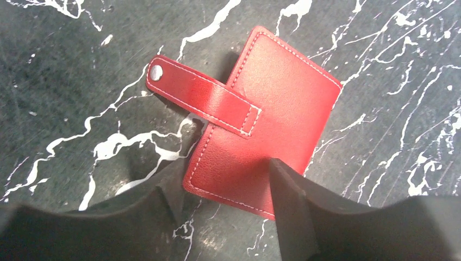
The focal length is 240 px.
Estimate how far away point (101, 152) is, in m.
0.141
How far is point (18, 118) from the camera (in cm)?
12.9
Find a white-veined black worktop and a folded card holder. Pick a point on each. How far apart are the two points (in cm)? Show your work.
White-veined black worktop: at (65, 65), depth ≈ 13.4 cm
Folded card holder: at (272, 125), depth ≈ 14.5 cm
Offset across the image ≈ 12.5 cm
Depth offset = 14.5 - 13.4 = 1.1 cm
Straight-line distance = sqrt(offset across the image^2 + depth offset^2) = sqrt(12.5^2 + 1.1^2) = 12.5 cm
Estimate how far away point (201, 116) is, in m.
0.126
